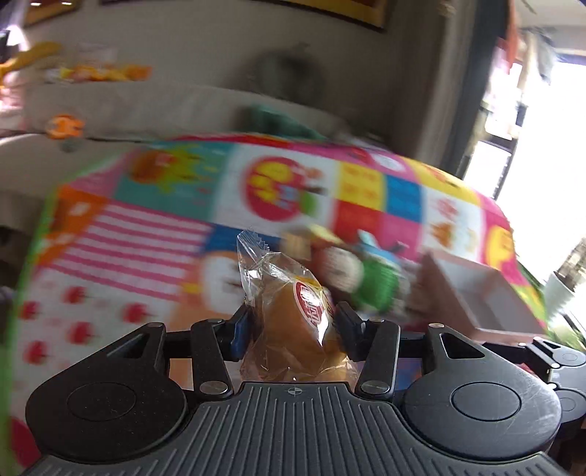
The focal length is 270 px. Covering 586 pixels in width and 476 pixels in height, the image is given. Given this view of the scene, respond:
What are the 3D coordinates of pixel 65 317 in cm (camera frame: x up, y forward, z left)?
(-8.0, 20.6, 24.2)

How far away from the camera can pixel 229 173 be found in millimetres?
470

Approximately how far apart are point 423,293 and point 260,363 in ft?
1.138

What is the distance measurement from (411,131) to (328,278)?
83.7cm

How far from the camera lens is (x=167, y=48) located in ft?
3.315

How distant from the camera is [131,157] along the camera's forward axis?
0.449 metres

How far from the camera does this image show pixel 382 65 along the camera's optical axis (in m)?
1.107

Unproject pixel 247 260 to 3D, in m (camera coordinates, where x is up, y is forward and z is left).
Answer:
(-0.009, 0.136, 0.023)

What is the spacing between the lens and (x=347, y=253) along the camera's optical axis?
12.93 inches

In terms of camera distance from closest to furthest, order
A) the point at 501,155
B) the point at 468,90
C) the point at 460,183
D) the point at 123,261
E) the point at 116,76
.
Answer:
1. the point at 123,261
2. the point at 460,183
3. the point at 468,90
4. the point at 116,76
5. the point at 501,155

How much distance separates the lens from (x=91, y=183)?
1.322 feet

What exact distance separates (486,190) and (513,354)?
2.974 meters

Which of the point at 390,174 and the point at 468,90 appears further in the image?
the point at 468,90

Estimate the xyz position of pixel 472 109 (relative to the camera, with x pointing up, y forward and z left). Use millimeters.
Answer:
(588, 921, -791)

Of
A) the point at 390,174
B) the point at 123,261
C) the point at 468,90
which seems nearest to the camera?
the point at 123,261

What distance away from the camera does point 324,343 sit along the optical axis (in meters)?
0.109

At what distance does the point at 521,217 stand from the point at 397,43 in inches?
84.13

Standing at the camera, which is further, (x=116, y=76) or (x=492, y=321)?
(x=116, y=76)

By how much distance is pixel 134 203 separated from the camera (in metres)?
0.415

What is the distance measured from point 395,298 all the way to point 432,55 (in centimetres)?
93.9

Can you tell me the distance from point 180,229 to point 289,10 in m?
1.237

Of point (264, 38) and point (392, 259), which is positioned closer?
point (392, 259)

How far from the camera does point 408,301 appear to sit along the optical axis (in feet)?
1.164
